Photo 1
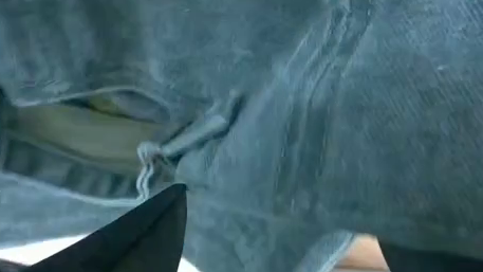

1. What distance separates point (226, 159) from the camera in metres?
Looks like 0.120 meters.
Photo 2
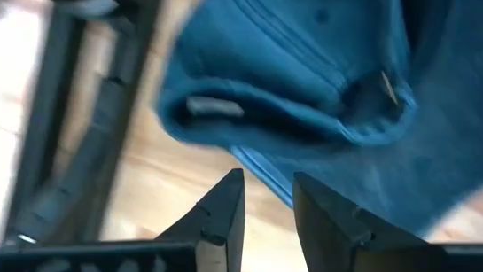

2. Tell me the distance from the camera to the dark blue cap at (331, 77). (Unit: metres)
Somewhere near 0.182 meters.
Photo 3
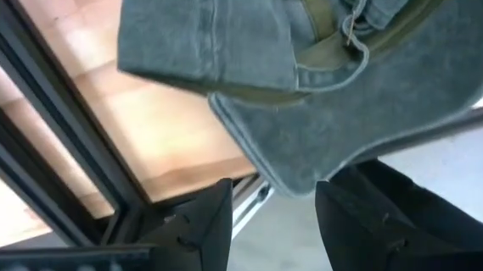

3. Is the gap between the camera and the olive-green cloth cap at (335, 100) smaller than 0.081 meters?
no
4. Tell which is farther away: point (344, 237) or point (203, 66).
Point (203, 66), it's more distant.
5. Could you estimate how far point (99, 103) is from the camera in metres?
Maybe 0.186 meters.
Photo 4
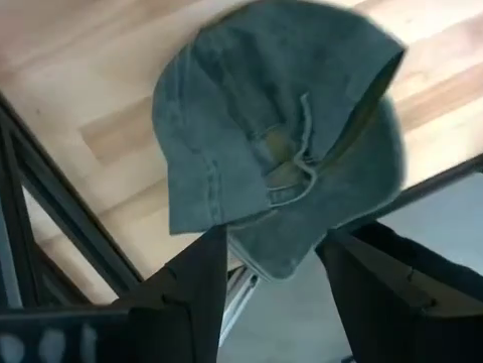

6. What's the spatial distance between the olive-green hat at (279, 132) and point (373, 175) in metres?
Looks like 0.086 meters.
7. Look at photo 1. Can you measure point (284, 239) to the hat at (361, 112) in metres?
~0.049 meters
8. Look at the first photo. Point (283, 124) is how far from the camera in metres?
Maybe 0.102 meters.
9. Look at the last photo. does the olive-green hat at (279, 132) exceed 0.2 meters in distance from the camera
yes
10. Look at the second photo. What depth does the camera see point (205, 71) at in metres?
0.188 meters or so.
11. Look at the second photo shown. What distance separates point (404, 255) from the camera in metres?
It's roughly 0.044 meters from the lens.
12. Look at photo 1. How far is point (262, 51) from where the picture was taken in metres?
0.104 meters, roughly.
